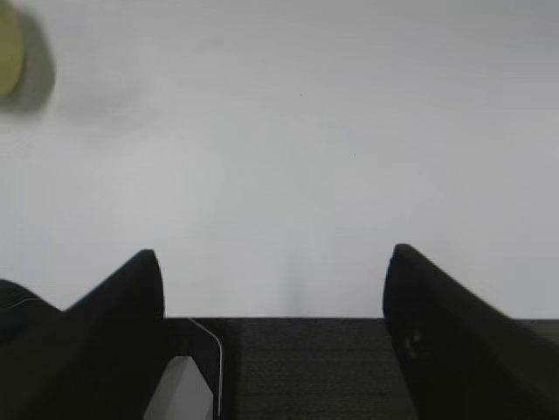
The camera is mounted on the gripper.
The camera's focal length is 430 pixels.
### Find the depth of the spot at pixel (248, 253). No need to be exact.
285 millimeters.

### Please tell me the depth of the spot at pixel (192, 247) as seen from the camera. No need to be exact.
285 millimeters.

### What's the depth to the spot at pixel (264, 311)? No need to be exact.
280 millimeters.

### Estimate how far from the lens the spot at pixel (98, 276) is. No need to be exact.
280 millimeters.

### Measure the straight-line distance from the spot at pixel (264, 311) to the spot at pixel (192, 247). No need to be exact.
63 millimeters.

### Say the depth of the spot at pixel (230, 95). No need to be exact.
300 millimeters.

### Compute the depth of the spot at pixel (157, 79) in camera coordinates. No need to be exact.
300 millimeters.

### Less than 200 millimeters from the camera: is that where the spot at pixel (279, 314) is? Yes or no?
No.

